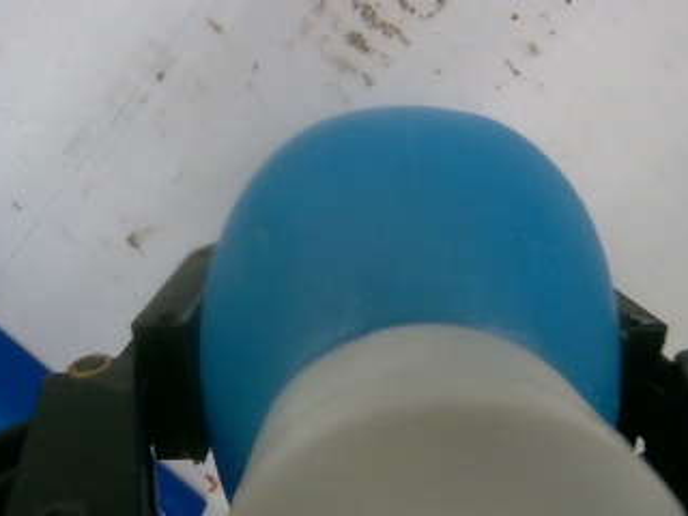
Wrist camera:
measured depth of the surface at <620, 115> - 0.20 m
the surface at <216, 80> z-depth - 0.20 m
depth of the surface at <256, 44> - 0.20 m
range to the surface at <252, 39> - 0.20 m
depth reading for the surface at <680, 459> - 0.08 m
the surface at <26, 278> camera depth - 0.22 m
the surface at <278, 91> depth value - 0.20 m
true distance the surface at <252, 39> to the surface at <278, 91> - 0.02 m
